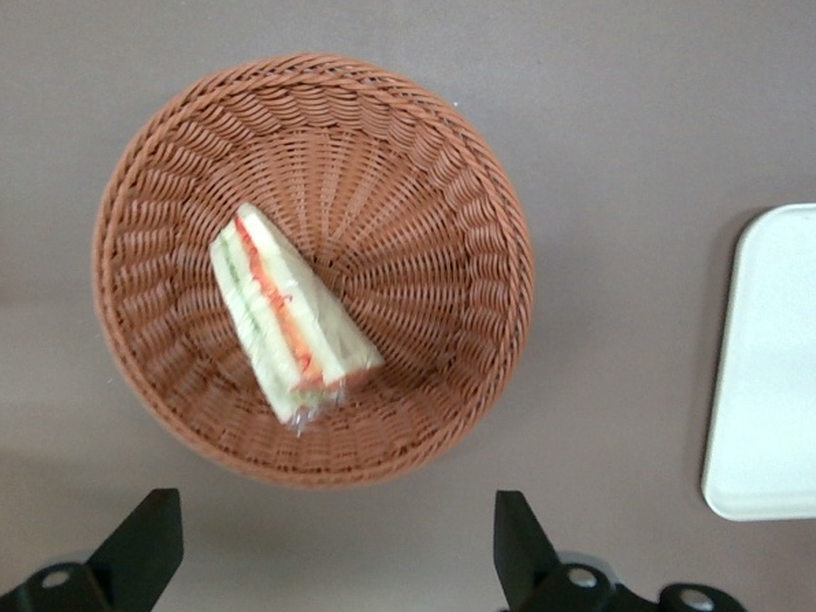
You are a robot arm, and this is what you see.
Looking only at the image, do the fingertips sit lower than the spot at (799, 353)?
Yes.
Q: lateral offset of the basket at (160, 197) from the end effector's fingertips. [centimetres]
Looks like 13.6 cm to the left.
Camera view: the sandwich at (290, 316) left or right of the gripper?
left
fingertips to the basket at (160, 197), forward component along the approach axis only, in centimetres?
Approx. 21.6 cm.
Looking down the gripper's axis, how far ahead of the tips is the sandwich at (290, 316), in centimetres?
15.5 cm ahead.
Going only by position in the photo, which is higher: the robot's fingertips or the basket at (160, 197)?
In the photo, the basket at (160, 197) appears higher than the robot's fingertips.
